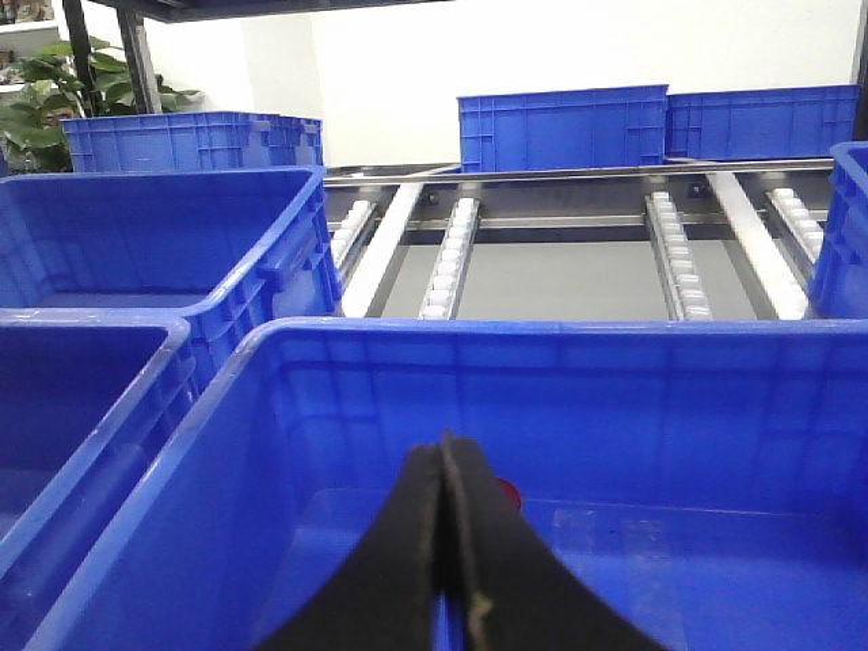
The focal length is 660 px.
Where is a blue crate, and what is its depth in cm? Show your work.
Pixel: (601, 128)
Edge pixels: (461, 133), (665, 124)
Size in the image = √((665 - 461)² + (133 - 124)²) = 204 px
Physical size ≈ 40.1 cm
Distance = focal length · physical size / size in the image = 660 · 40.1 / 204 = 129.7 cm
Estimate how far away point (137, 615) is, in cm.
32.4
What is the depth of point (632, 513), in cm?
49.0
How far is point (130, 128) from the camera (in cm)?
151.2
